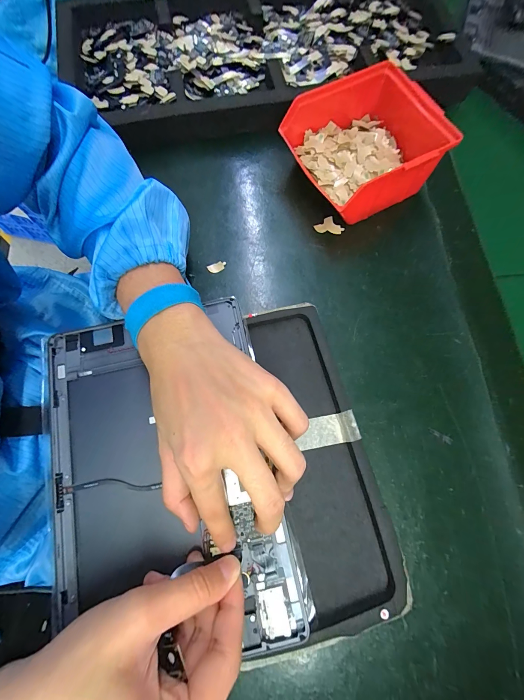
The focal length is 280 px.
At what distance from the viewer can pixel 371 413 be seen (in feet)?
0.854

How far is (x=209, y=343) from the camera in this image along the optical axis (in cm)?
19.8

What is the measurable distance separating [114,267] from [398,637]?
1.142 feet

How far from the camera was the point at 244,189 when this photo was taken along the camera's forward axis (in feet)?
1.068

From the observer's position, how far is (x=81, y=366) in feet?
0.799

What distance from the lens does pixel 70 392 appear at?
0.784ft

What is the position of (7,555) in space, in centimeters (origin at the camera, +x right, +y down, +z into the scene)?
(-30.3, 24.5, 33.9)

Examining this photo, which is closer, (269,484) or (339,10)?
(269,484)

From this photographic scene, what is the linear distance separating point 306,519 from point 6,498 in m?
0.313

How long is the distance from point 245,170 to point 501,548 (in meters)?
0.436

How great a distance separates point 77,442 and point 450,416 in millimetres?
325

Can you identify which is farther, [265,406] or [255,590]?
[255,590]

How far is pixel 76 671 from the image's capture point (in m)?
0.137

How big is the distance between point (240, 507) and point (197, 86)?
45.1 centimetres

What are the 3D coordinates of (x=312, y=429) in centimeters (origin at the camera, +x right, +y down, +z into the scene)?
(4.4, 6.8, 24.5)

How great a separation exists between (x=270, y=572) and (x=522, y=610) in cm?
20.1

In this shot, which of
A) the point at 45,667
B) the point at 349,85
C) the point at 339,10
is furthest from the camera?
the point at 339,10

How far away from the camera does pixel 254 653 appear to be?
0.194 meters

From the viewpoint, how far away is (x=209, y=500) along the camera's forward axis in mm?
174

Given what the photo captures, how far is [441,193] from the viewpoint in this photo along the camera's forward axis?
1.055 ft

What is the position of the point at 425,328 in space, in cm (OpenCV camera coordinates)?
(16.4, -2.1, 28.6)

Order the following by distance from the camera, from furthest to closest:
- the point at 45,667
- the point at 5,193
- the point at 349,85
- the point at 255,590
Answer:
the point at 349,85 → the point at 5,193 → the point at 255,590 → the point at 45,667

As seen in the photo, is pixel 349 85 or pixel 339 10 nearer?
pixel 349 85
